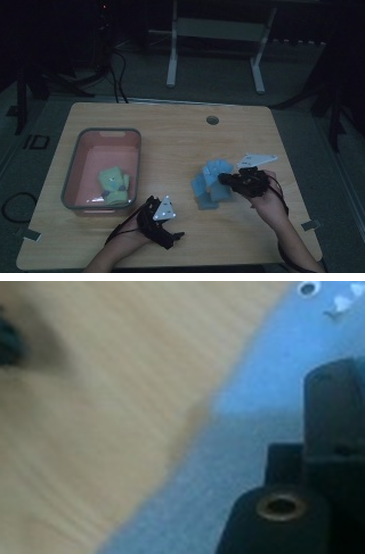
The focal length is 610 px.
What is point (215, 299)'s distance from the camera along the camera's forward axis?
10.04 inches

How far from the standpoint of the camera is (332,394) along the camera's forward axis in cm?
9.6

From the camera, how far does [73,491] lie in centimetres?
22.8

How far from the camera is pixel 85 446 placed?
236 mm

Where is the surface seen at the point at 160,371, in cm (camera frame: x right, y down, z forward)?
(-0.8, -1.8, 24.4)

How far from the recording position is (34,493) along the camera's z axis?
9.10 inches

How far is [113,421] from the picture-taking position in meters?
0.238

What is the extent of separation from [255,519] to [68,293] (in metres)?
0.222

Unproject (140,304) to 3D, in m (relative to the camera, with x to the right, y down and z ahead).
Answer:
(-0.016, -0.048, 0.264)

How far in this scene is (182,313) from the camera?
0.840 feet

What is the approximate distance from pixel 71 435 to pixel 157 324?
0.187ft

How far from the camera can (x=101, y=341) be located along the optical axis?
0.850 feet

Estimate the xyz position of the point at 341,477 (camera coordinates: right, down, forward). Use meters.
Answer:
(0.020, 0.008, 0.076)

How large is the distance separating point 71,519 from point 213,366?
2.98 inches

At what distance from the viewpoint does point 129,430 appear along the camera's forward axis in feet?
0.769

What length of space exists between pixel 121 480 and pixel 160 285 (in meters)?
0.090
